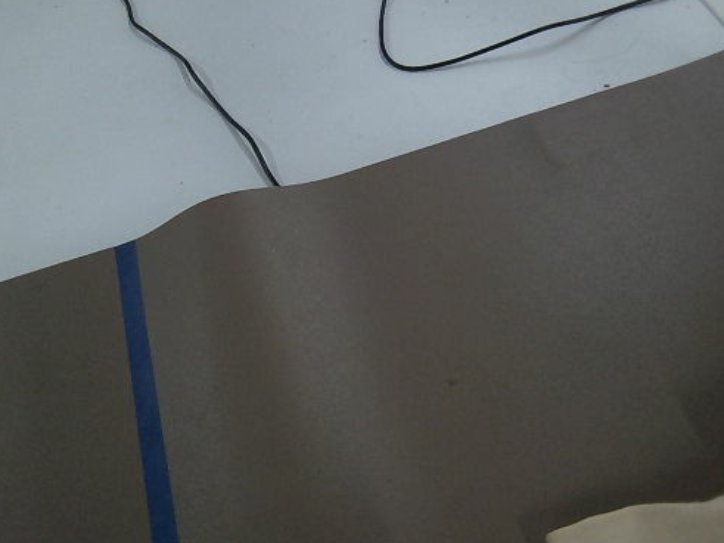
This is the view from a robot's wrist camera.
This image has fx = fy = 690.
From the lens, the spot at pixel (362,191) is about 32.1 cm away.
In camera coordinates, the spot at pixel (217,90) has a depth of 51.8 cm.
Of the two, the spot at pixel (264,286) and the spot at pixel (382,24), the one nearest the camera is the spot at pixel (264,286).
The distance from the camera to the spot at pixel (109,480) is 26.5 cm.
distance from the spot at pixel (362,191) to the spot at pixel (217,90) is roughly 24.6 cm
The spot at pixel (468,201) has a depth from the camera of 31.0 cm.
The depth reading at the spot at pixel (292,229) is 31.4 cm.
